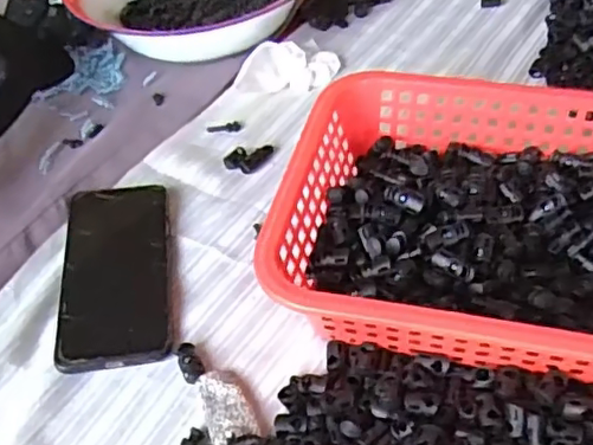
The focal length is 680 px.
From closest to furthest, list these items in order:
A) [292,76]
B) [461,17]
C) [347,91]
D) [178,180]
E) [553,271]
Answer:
[553,271] < [347,91] < [178,180] < [292,76] < [461,17]

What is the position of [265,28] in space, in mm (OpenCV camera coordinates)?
(-31, -193, 682)

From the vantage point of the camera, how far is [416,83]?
1.627ft

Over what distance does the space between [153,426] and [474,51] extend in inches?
17.52

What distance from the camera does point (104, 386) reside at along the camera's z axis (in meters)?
0.434

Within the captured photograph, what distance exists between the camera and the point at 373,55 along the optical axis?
65.5 centimetres

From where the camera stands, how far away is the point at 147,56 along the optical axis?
0.676 meters

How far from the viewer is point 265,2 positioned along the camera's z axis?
27.50 inches

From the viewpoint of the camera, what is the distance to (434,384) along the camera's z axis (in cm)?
39.8

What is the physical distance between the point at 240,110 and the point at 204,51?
0.098 meters

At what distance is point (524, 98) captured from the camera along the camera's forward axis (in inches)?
18.82

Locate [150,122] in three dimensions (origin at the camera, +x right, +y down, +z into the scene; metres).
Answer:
(-0.129, -0.088, 0.606)

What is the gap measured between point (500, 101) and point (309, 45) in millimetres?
239

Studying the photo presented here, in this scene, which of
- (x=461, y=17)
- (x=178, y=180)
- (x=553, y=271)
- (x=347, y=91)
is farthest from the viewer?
(x=461, y=17)

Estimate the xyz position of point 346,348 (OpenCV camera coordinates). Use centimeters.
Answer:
(3.1, 7.9, 42.4)

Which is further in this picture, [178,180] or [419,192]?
[178,180]

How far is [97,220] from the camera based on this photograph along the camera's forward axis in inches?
20.61

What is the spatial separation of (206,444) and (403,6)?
49.4cm

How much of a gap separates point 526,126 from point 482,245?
119 millimetres

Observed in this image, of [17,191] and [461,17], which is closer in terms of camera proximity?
[17,191]

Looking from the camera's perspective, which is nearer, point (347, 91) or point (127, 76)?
point (347, 91)

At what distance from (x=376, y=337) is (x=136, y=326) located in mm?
162

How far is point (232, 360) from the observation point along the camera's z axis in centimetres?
43.8
